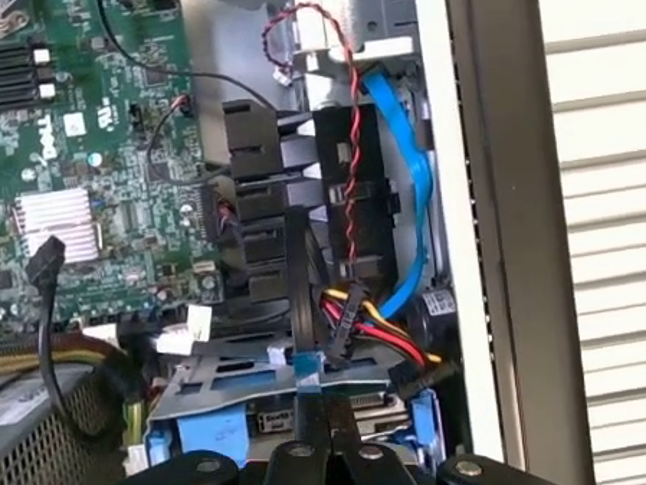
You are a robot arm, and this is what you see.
distance from the case wall @ (471, 192) to the disk @ (223, 392), in metres? Digits only.
Answer: 0.130
What's the z-distance of the case wall @ (471, 192) from the camera, in metres? Digits only.
Answer: 0.213
Kindly provide the distance between point (462, 423) and point (622, 302). Give it in metres. Digits only.
Answer: 0.243
How far off is point (522, 118) from point (2, 268), in metres? Digits only.
Answer: 0.309
How far from the camera would you say the disk @ (223, 392) is, in metres? Digits only.
Answer: 0.240
Tell me: point (127, 282) or point (220, 425), which is nearer the camera?
Answer: point (220, 425)
Is point (522, 118) less than 0.4 metres out from the lens? Return a boolean.
Answer: true
Depth of point (564, 324) from the viewer, in metres? Digits only.
Answer: 0.217
